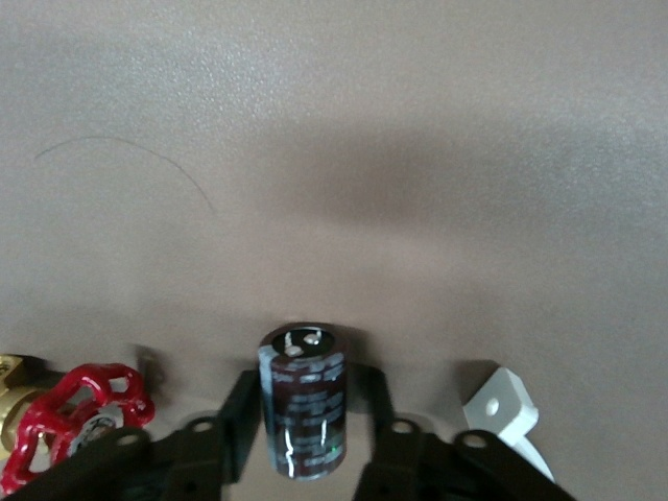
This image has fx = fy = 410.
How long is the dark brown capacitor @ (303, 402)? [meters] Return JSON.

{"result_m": 0.053}

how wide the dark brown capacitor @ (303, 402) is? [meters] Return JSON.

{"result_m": 0.028}

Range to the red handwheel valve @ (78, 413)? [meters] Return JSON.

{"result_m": 0.129}

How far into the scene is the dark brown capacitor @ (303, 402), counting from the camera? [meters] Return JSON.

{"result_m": 0.128}

